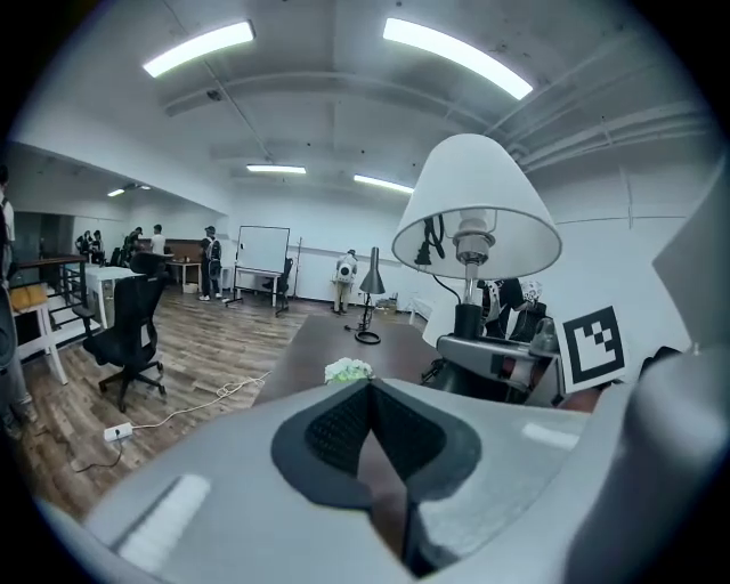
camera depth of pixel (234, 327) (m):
2.2
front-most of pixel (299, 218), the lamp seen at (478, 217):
lamp seen at (478, 217)
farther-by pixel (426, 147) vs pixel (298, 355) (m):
1.7
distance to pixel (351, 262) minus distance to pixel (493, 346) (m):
3.5
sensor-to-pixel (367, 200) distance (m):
4.0
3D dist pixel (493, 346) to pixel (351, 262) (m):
3.7
